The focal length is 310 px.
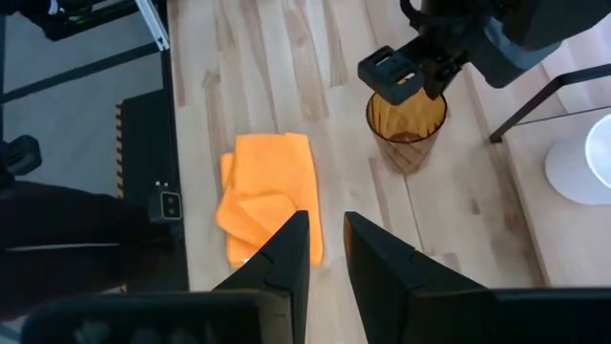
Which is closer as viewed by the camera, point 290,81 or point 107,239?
point 290,81

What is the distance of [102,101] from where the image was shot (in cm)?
172.9

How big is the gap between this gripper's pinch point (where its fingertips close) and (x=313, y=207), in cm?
35.8

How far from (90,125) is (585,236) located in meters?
2.06

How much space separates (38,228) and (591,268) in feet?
3.65

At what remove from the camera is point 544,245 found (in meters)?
0.36

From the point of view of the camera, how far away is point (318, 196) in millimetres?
479

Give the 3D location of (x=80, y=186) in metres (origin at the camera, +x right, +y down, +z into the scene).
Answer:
(-1.192, 0.083, 1.650)

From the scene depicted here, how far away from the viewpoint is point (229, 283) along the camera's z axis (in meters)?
0.06

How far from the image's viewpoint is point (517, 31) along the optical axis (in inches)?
7.29

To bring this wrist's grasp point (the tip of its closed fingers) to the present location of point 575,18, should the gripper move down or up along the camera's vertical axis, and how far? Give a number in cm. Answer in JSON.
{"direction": "up", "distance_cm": 10.5}

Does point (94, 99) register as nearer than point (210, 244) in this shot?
No

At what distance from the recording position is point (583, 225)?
356 millimetres

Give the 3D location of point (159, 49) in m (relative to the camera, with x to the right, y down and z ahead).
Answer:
(-0.282, -0.239, 0.607)

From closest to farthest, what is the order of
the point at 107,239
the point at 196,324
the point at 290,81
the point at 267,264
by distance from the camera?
the point at 196,324
the point at 267,264
the point at 290,81
the point at 107,239

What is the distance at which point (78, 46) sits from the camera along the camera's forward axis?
1850mm

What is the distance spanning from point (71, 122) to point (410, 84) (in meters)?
2.06

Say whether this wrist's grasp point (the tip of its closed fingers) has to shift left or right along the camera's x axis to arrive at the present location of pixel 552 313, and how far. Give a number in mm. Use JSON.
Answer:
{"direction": "right", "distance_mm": 19}

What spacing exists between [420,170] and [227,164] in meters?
0.30

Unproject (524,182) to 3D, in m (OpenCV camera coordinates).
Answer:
(0.270, 0.014, 0.378)

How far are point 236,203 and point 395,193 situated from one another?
0.789 feet

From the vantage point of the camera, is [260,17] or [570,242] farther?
[260,17]

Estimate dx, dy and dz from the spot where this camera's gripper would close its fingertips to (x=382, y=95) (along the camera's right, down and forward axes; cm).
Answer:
(5.9, -8.6, 16.5)

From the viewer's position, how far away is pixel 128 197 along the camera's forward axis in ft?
5.11

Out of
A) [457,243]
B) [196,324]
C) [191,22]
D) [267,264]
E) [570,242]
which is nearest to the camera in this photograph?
[196,324]

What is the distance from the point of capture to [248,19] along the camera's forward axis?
57.1cm
